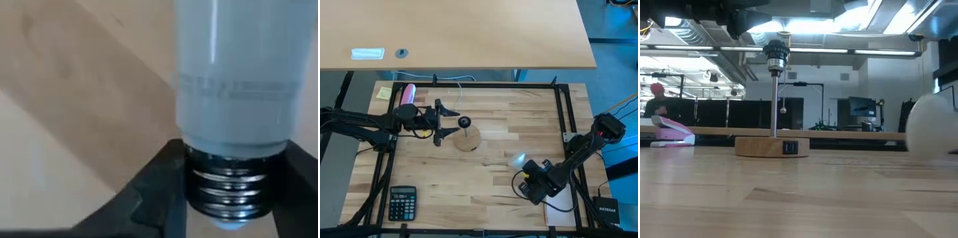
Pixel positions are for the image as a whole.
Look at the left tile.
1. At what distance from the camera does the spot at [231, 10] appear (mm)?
73 mm.
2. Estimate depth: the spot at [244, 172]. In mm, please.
85 mm.
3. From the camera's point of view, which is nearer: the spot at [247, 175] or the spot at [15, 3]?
The spot at [247, 175].
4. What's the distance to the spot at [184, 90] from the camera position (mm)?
87 mm.
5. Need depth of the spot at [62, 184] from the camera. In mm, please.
144 mm.
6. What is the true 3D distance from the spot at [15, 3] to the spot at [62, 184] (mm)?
73 mm.
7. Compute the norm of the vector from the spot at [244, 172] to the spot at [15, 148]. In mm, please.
98 mm.
